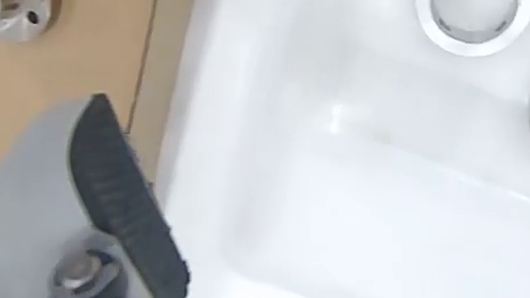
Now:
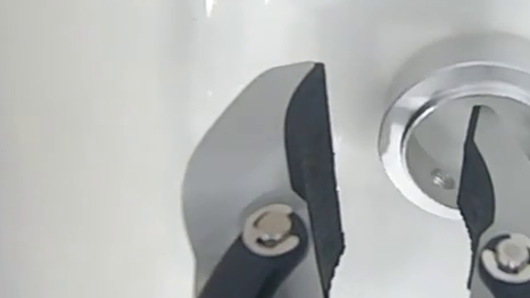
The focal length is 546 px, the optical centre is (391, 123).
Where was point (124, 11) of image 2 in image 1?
out of view
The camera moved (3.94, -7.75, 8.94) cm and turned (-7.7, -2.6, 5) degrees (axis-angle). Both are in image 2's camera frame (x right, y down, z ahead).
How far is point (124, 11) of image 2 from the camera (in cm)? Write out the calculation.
Same point in image 1: out of view, so can't triangulate
Depth by eye ≈ 13.3 cm
